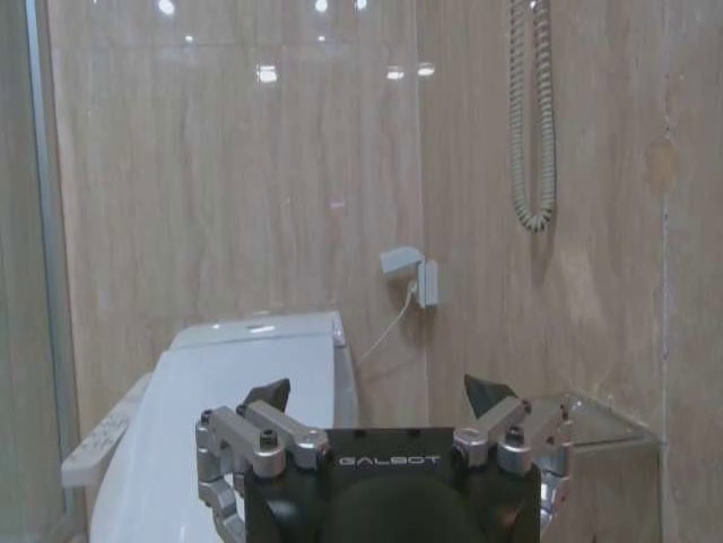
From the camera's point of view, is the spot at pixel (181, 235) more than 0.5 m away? yes
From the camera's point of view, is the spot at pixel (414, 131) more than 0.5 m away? yes
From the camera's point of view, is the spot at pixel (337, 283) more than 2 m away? no
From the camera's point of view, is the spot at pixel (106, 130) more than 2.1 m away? no
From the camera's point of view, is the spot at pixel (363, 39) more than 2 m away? no
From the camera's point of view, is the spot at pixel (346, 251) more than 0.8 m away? yes
